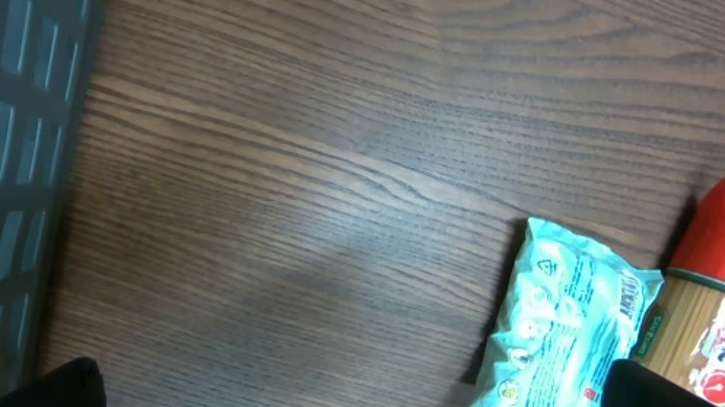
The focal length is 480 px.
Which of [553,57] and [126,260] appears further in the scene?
[553,57]

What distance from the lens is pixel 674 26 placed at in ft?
0.954

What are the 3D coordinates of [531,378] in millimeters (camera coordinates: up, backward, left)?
(-91, -246, -88)

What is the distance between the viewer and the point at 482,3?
0.276 m

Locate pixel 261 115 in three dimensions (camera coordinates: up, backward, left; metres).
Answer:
(0.048, -0.259, 0.055)

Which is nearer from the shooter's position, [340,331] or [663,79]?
[340,331]

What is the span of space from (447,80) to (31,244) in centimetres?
22.2

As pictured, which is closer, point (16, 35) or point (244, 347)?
point (16, 35)

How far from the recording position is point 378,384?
0.865 ft

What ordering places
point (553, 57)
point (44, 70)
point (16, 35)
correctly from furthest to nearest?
point (553, 57) > point (44, 70) > point (16, 35)

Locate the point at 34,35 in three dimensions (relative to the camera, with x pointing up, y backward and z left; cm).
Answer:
(6.1, -16.8, 11.9)

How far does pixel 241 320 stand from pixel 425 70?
0.565 feet

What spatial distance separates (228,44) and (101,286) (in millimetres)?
147

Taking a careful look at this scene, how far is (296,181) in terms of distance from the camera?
0.260m

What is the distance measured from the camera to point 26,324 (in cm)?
20.7

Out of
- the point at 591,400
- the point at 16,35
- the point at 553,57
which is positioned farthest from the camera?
the point at 553,57

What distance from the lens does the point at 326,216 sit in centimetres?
26.2

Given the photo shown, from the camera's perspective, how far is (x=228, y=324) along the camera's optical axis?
0.834ft

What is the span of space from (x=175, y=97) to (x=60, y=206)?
0.082 metres

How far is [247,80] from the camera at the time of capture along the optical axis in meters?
0.258

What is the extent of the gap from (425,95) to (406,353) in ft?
0.479

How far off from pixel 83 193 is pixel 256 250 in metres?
0.096

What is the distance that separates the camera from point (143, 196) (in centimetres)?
25.0
